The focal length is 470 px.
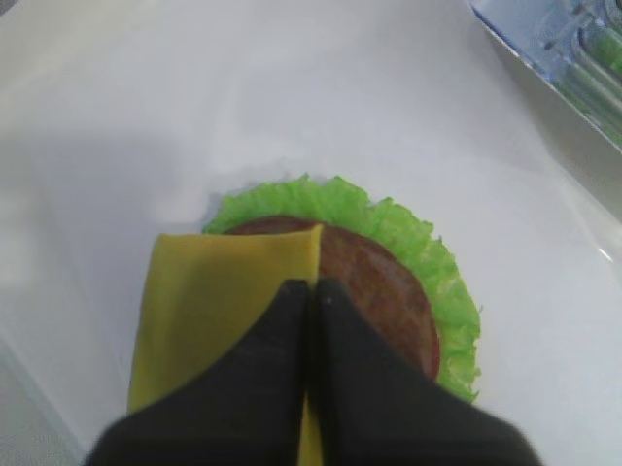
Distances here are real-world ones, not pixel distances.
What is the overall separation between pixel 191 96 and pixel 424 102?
10.2 cm

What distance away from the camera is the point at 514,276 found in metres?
0.192

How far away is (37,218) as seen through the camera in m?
0.215

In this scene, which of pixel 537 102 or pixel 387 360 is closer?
pixel 387 360

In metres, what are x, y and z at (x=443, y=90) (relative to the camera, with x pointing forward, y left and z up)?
(0.201, -0.055, 0.054)

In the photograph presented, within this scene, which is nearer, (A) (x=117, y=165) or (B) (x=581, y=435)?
(B) (x=581, y=435)

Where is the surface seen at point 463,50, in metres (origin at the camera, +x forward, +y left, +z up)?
(0.199, -0.062, 0.070)

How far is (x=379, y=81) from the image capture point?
0.673 ft

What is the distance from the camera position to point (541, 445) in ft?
0.605

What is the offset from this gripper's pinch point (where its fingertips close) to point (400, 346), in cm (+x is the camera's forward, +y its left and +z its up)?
(2.9, -2.8, -1.6)

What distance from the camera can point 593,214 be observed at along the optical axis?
19.2cm

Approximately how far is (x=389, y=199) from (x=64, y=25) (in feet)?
0.556

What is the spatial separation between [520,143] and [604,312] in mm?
74

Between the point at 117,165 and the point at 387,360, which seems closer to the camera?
the point at 387,360

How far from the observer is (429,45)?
203 mm

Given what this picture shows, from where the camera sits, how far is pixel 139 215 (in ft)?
0.690

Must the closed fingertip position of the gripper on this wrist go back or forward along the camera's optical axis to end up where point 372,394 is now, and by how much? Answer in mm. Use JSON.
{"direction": "back", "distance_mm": 56}

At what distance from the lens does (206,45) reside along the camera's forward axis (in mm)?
216

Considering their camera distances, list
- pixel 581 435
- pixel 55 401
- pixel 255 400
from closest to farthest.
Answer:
pixel 255 400 < pixel 581 435 < pixel 55 401

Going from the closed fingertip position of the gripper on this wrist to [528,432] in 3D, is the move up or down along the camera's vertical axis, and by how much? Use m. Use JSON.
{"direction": "down", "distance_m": 0.058}

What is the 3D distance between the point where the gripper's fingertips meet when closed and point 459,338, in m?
0.073

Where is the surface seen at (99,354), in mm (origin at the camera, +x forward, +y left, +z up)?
(205, 92, -59)

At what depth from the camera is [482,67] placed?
0.198m

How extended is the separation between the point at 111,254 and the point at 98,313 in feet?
0.084

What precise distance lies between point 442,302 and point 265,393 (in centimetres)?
11.8

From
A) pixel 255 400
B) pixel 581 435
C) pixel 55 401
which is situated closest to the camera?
pixel 255 400

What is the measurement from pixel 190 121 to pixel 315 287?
12.8cm
